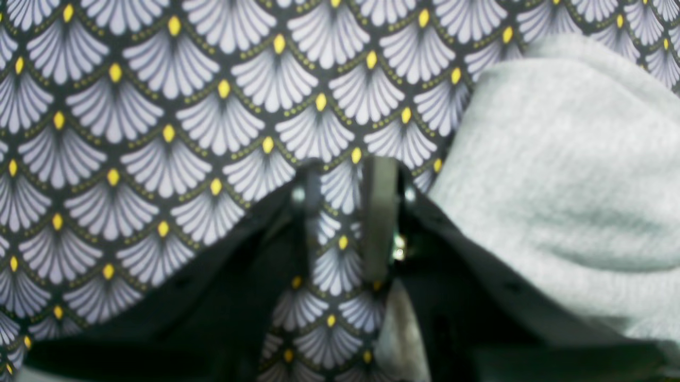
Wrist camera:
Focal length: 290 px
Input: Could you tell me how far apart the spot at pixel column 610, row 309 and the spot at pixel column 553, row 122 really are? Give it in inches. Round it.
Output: Around 3 inches.
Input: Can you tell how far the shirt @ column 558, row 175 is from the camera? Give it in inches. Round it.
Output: Around 4 inches.
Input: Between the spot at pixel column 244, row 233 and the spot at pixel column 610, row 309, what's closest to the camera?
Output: The spot at pixel column 244, row 233.
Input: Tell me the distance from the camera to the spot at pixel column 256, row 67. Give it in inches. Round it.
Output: Around 4 inches.
